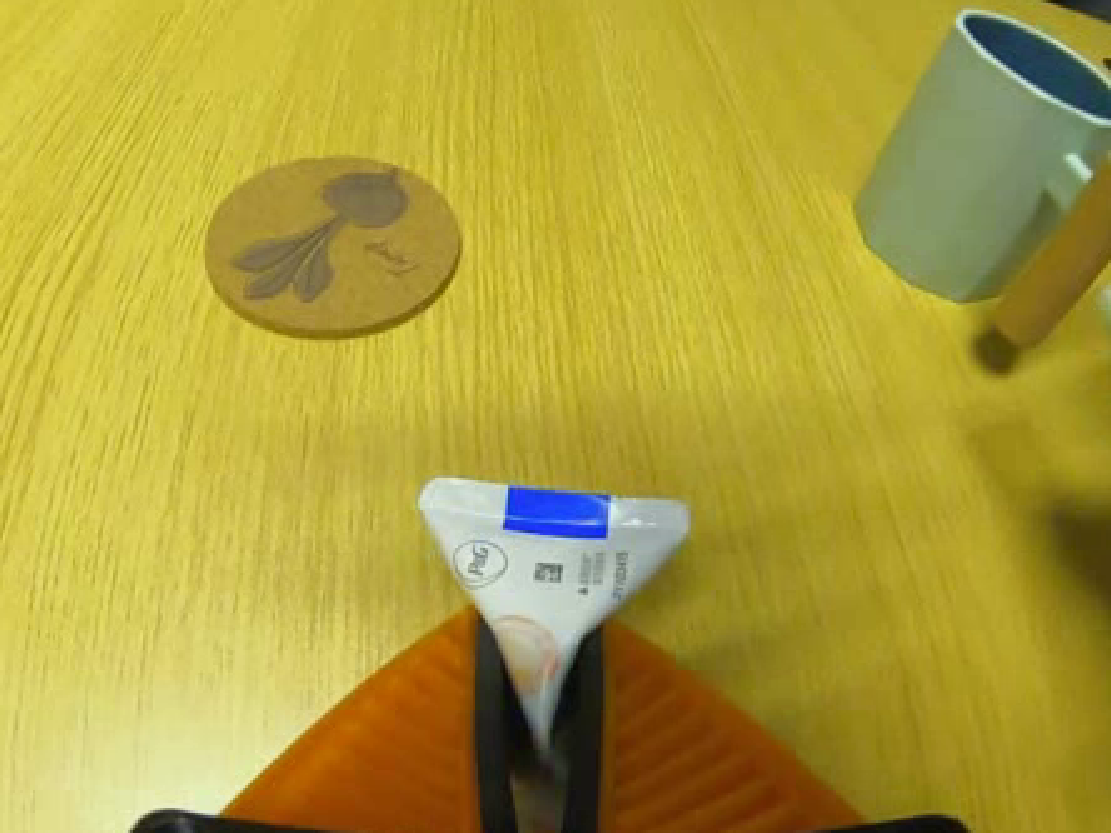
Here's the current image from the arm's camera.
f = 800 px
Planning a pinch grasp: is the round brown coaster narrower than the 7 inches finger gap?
Yep
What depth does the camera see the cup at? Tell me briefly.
Looks like 7.9 inches.
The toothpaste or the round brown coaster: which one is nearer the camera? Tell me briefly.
It looks like the toothpaste is nearer.
